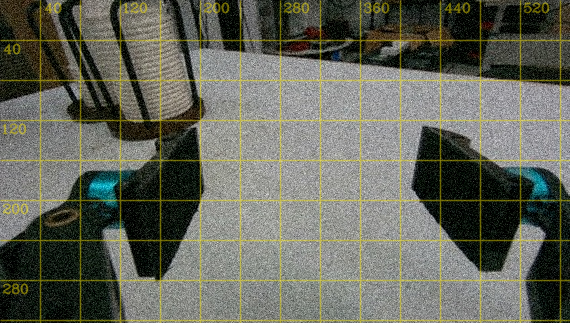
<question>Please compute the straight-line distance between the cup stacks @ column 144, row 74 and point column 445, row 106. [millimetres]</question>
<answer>304 mm</answer>
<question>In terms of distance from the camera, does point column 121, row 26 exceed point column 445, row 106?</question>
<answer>no</answer>
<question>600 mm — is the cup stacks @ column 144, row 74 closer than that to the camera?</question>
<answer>yes</answer>
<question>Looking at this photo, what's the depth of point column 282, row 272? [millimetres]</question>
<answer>152 mm</answer>
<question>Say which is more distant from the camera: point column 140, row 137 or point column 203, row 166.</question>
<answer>point column 140, row 137</answer>
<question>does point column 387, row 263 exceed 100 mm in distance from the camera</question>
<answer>yes</answer>
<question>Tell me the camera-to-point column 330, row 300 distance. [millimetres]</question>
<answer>137 mm</answer>
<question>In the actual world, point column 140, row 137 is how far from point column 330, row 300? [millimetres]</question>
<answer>249 mm</answer>
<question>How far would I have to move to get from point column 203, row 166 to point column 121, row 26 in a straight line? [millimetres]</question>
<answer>147 mm</answer>
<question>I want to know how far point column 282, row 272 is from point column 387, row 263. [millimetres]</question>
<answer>55 mm</answer>
